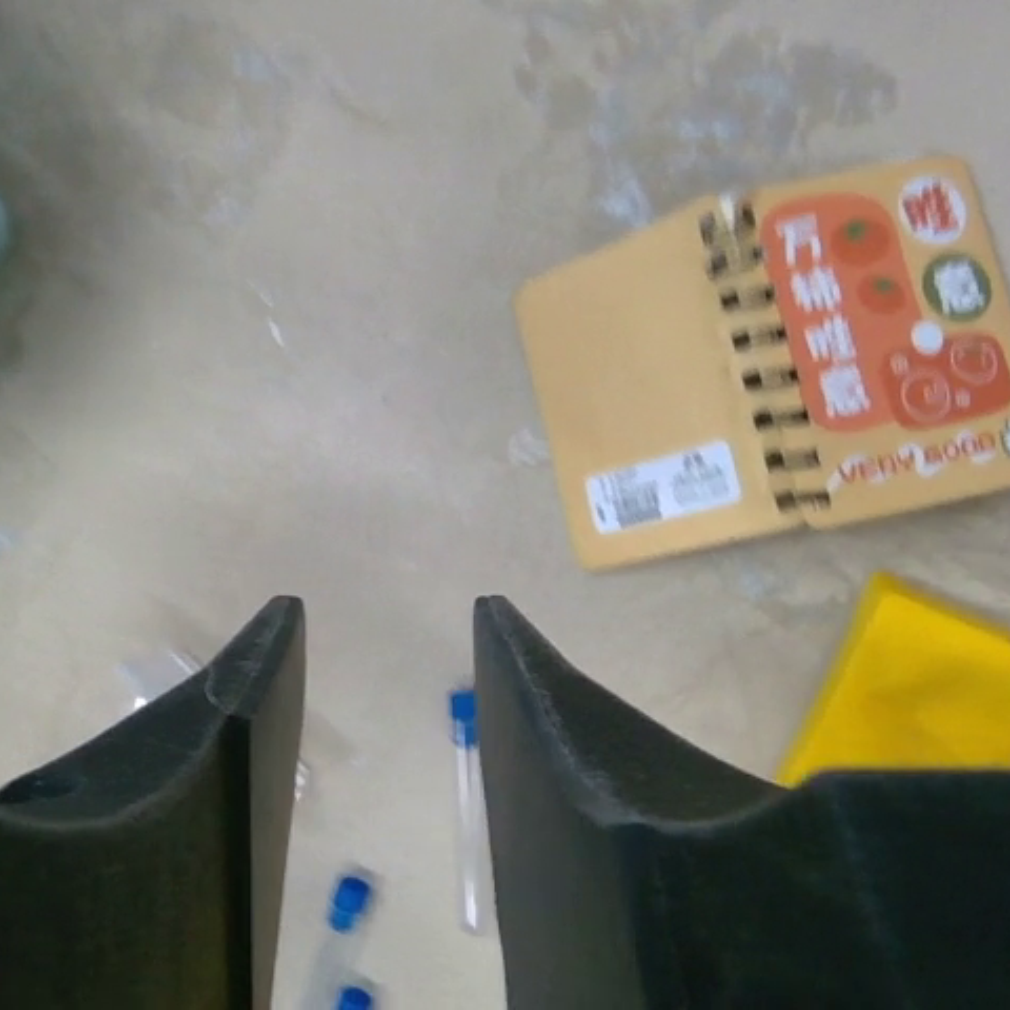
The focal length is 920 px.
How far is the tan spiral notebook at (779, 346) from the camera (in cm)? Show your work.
Real size ≈ 10.2 cm
Opposite edges: (745, 194), (820, 527)
Apparent size = √((820 - 745)² + (527 - 194)²) = 341 px
Depth = focal length × real size / apparent size = 920 × 10.2 / 341 = 27.5 cm
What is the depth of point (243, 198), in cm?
36.5
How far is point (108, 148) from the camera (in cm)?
38.6
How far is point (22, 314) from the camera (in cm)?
39.8
